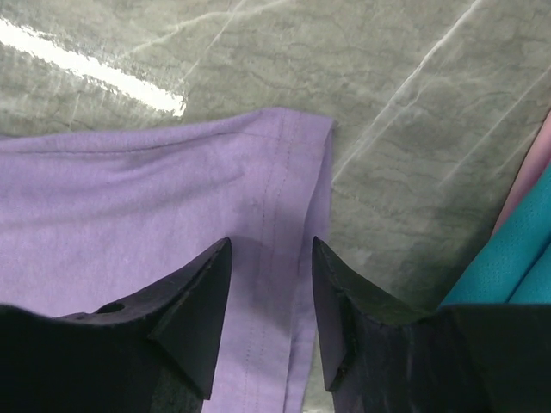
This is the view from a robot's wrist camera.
Input: Depth-wise, which is further back, the spot at pixel <234, 385> or the spot at pixel <464, 103>?
A. the spot at pixel <464, 103> B. the spot at pixel <234, 385>
Output: B
Input: In this picture, how far from the camera is the spot at pixel <47, 272>?
A. 6 inches B. 12 inches
Output: A
Input: How do the spot at pixel <511, 126> and the spot at pixel <78, 45> compare, which is closer to the camera?
A. the spot at pixel <511, 126> B. the spot at pixel <78, 45>
Output: B
Input: Range to the spot at pixel <399, 191>?
A. 6 inches B. 4 inches
Output: A
Input: Report the depth value at the spot at pixel <533, 149>.
A. 2 inches B. 9 inches C. 4 inches D. 6 inches
Output: D
